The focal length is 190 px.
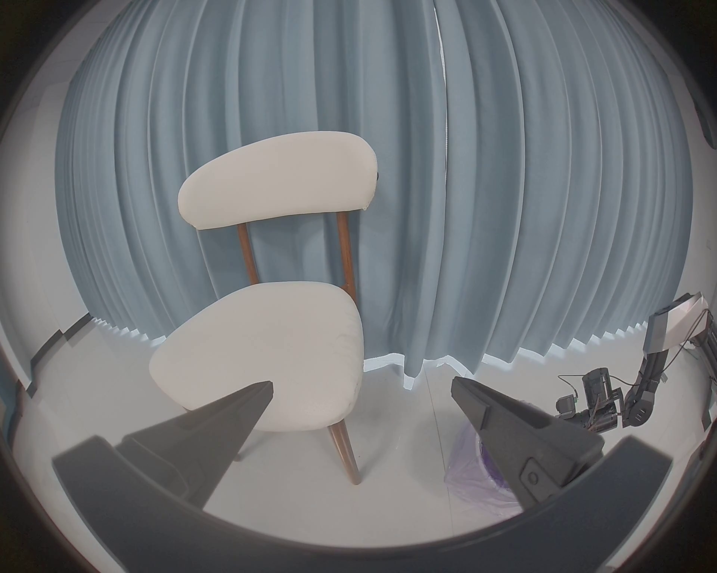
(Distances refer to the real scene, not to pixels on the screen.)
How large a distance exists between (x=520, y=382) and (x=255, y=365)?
3.069 ft

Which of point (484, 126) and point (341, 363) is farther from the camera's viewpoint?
point (484, 126)

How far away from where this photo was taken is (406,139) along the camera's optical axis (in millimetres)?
419

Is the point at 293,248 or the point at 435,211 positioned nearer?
the point at 435,211

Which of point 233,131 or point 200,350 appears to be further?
point 233,131

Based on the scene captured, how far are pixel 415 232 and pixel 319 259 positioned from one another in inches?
11.55

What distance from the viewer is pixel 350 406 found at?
8.48 inches

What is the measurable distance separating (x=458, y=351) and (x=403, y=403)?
30.6 centimetres

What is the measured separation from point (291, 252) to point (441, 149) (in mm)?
532

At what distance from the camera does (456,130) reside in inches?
14.17

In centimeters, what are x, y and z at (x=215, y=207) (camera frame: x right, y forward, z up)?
(-33.3, 36.6, 18.4)

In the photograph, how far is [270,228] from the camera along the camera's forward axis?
542mm

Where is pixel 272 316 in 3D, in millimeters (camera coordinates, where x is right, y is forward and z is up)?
(-169, 359, -59)

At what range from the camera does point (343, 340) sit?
29.7 centimetres

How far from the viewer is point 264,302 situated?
41.0 centimetres

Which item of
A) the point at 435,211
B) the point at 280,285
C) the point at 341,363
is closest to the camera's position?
the point at 341,363

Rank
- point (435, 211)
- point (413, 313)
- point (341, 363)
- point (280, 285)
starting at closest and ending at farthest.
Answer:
1. point (341, 363)
2. point (435, 211)
3. point (280, 285)
4. point (413, 313)

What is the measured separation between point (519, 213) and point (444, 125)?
0.974 feet

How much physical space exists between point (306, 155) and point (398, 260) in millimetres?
377

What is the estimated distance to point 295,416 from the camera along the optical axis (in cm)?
18.8

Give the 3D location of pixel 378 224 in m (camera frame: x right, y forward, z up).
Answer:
(0.054, 0.509, 0.169)

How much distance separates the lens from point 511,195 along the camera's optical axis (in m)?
0.401

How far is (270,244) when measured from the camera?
563mm
